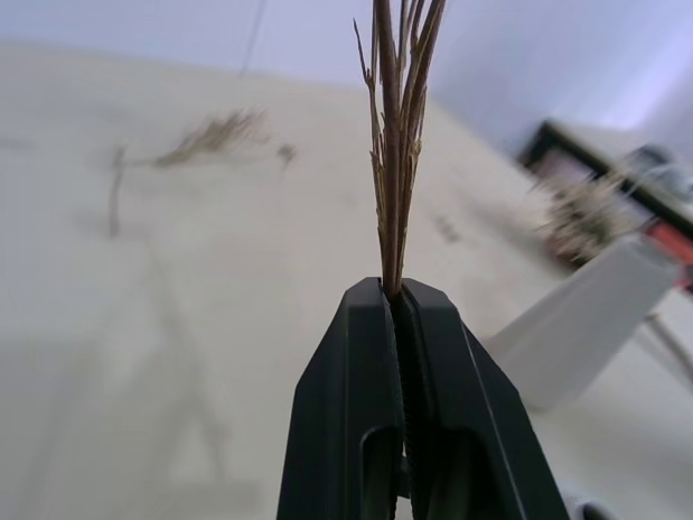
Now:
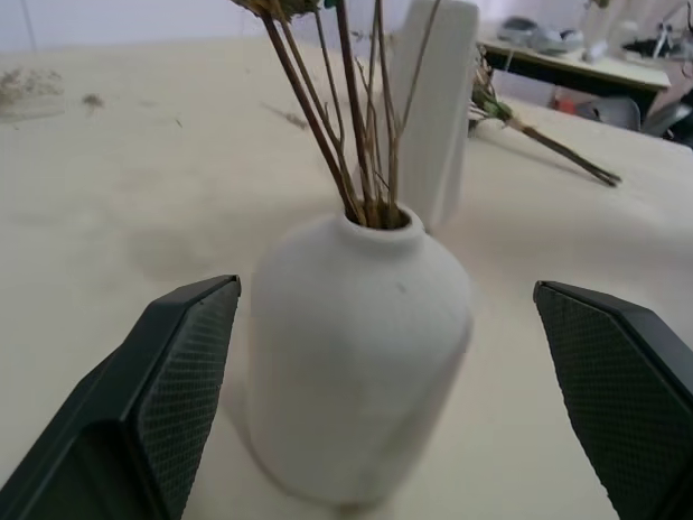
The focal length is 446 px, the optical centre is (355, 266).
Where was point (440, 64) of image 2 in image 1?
[624, 299]
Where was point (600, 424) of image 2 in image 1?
on the gripper
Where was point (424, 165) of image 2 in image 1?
[570, 366]
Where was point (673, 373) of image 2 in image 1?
on the gripper
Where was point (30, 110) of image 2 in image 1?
[240, 150]
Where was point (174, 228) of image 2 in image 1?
hidden
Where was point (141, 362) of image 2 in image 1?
on the gripper
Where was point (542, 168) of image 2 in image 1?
[649, 359]
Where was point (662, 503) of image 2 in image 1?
on the gripper
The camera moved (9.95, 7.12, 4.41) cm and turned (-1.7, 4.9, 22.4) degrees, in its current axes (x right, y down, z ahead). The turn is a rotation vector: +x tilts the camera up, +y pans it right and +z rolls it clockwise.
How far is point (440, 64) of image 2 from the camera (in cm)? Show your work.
Same point in image 1: (624, 299)
Lens distortion: small
With the camera's turn undone = (624, 299) rotated by (1.7, -4.9, -22.4) degrees = (566, 192)
Parallax in y = 192 - 64 = 128 px
Pixels from centre = 192 - 266 = -74 px
Depth = (focal length * move down - pixels from centre * move ahead) / parallax = (446 * 7.12 - (-74) * 4.41) / 128 = (3175.52 - (-326.34)) / 128 = 3501.86 / 128 = 27.4 cm
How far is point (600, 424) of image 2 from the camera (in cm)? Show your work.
Same point in image 1: it moves with the camera, so can't triangulate
Depth by eye ≈ 7.6 cm
